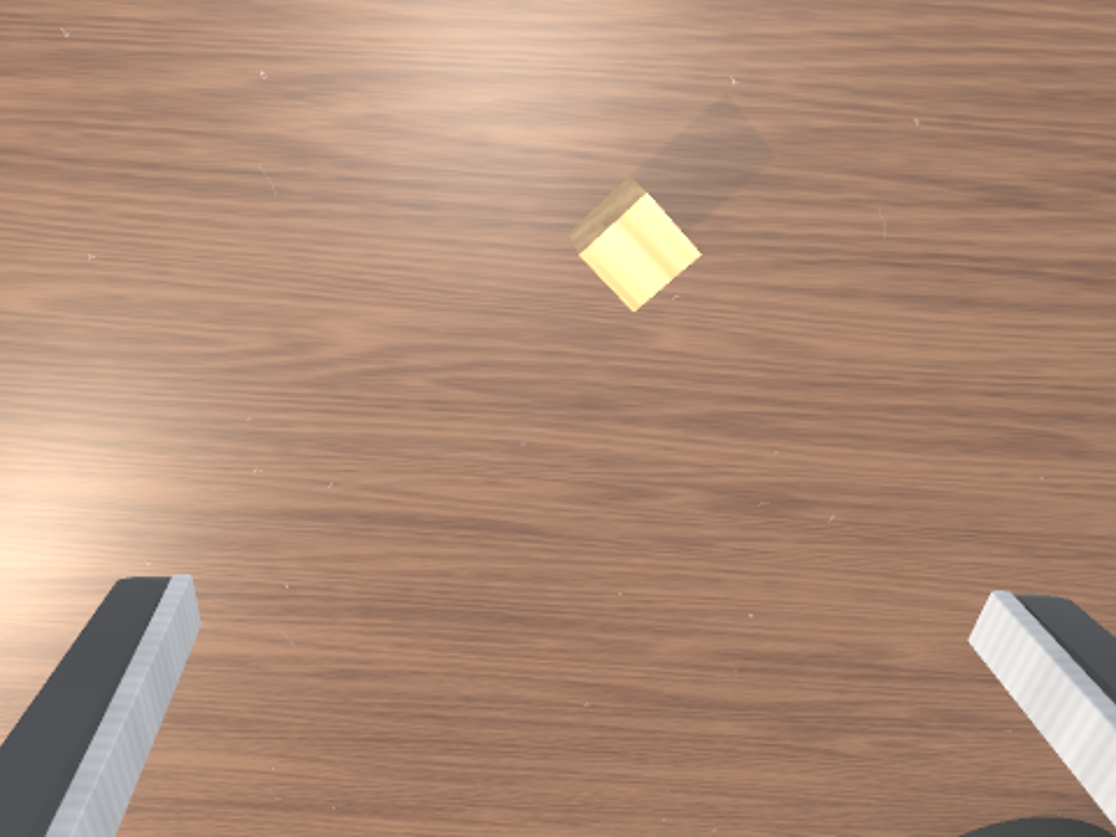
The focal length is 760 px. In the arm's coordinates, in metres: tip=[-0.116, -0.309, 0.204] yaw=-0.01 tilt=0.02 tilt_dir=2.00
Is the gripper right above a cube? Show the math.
Cube: at (633, 245)
Going straight down, the gripper lands at: (519, 285)
Offset right in the picture: about 0.024 m
Offset up in the picture: about 0.016 m
Picture right, in the arm's axes = (cos(yaw), sin(yaw)) = (cos(-0.01), sin(-0.01)) = (1.000, -0.010)
Picture up, in the arm's axes = (-sin(yaw), cos(yaw)) = (0.010, 1.000)
Move = offset right * picture right + offset up * picture up = 0.024 * (1.000, -0.010) + 0.016 * (0.010, 1.000) = (0.024, 0.016) m
Goal = tip + move = (-0.116, -0.309) + (0.024, 0.016) = (-0.092, -0.293) m
Distance to move = sqrt(0.024^2 + 0.016^2) = 0.029 m
Lined up (within 0.02 m)? 0.029 >= 0.02, so no
